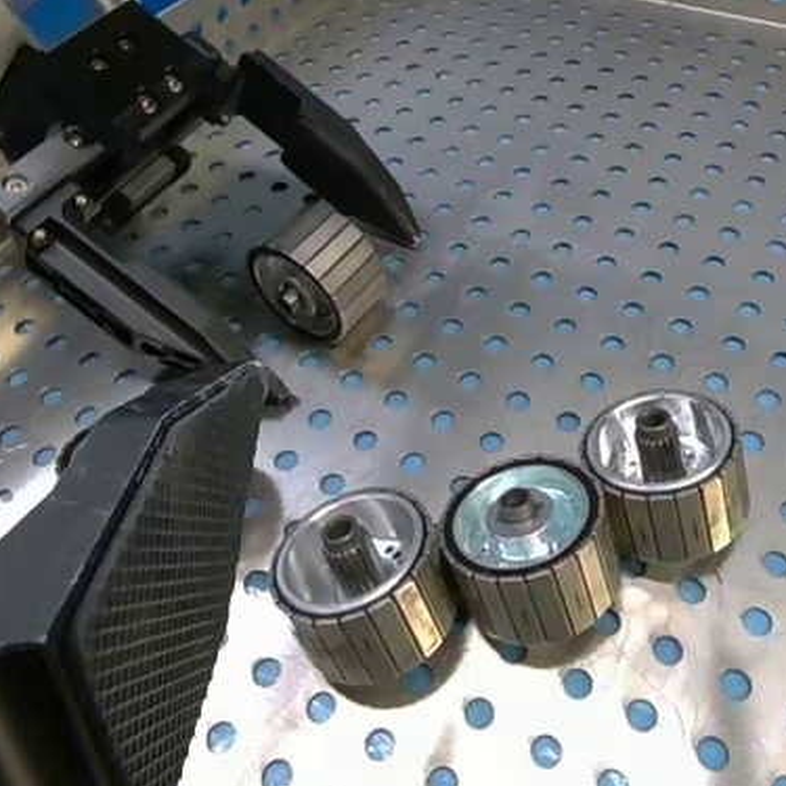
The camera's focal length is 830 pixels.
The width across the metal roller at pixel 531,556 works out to 1.3 in.
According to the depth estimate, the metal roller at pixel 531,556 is 6.6 in from the camera.
